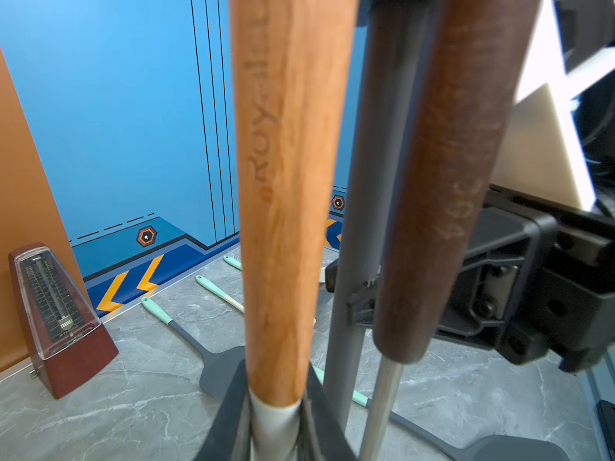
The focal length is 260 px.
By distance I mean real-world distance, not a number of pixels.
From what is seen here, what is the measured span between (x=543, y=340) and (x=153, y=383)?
0.45m

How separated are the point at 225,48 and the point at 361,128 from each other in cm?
65.4

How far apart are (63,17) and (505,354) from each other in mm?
620

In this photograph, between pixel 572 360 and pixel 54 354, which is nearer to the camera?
pixel 572 360

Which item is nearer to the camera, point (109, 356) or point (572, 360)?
point (572, 360)

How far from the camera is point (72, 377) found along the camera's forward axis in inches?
13.56

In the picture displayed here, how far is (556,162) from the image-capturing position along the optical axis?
0.376 ft

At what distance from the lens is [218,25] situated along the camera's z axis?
0.56 metres

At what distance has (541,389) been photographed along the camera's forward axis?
43.6 cm

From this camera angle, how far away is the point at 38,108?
0.34 meters

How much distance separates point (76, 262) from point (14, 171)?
0.17 meters

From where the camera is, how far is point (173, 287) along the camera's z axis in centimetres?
56.5

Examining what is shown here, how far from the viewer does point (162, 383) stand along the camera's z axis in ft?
1.23

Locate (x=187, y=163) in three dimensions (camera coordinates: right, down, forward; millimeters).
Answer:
(-287, -149, 583)

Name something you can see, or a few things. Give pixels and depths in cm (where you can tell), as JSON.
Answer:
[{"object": "spatula", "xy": [286, 179]}, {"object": "dark-handled utensil", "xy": [446, 191], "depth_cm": 6.3}, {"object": "utensil rack", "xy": [364, 191], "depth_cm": 10.4}]

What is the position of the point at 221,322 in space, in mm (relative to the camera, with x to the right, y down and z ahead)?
(-169, 168, 487)

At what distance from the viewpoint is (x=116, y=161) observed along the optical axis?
1.485 ft

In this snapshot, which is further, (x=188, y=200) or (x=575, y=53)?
(x=188, y=200)
